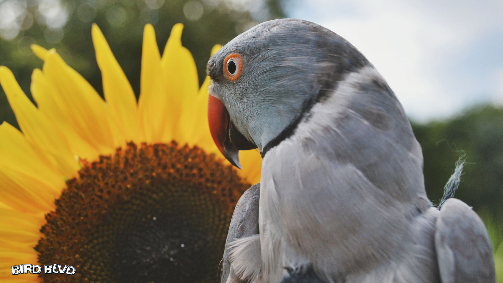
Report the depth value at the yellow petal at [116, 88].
The camera sees the yellow petal at [116, 88] at a depth of 27.9 centimeters.
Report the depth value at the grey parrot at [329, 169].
The camera sees the grey parrot at [329, 169] at a depth of 18.2 centimeters.
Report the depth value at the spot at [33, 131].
The camera sees the spot at [33, 131] at a depth of 25.7 centimeters.
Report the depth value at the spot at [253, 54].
The camera sees the spot at [253, 54] at a depth of 20.5 centimeters.
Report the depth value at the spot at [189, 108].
The camera sees the spot at [189, 108] at a depth of 29.2 centimeters.
